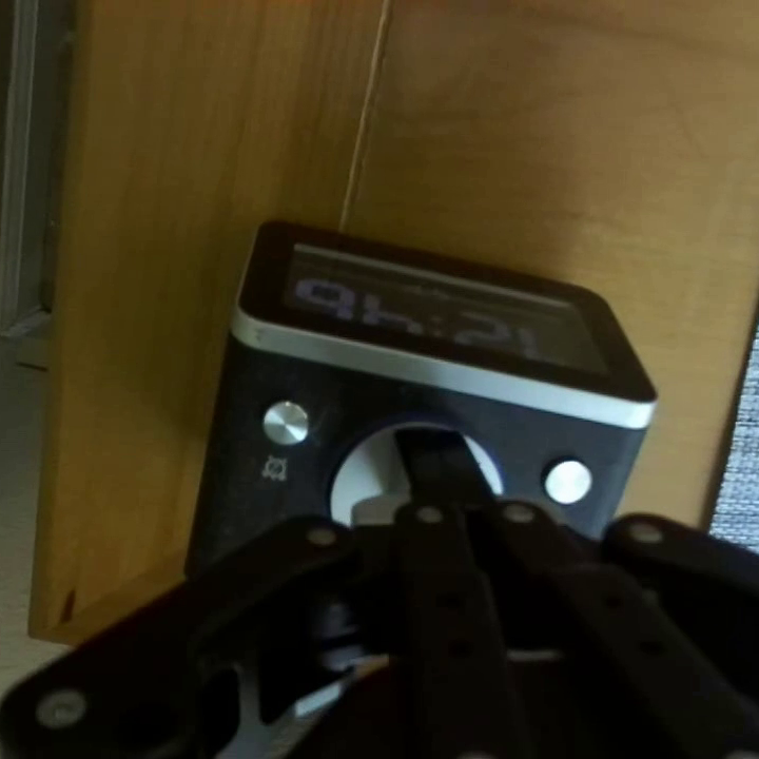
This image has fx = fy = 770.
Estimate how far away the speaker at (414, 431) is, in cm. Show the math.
Real size: about 9.5 cm
Endpoints: (216, 394), (630, 472)
Size in the image = sqrt((630 - 216)^2 + (472 - 394)^2) = 421 px
Distance = focal length * real size / size in the image = 770 * 9.5 / 421 = 17.4 cm
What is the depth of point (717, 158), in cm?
21.4
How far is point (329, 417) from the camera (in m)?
0.17
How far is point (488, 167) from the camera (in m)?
0.22
